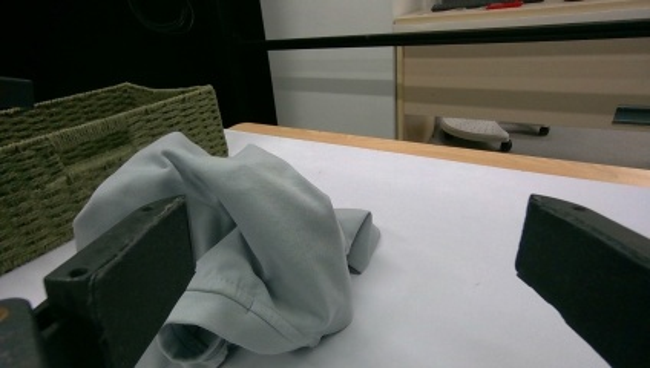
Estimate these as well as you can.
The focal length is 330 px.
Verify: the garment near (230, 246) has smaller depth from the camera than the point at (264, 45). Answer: yes
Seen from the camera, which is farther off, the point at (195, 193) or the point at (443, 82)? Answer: the point at (443, 82)
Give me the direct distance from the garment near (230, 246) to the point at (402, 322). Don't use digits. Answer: fourteen centimetres
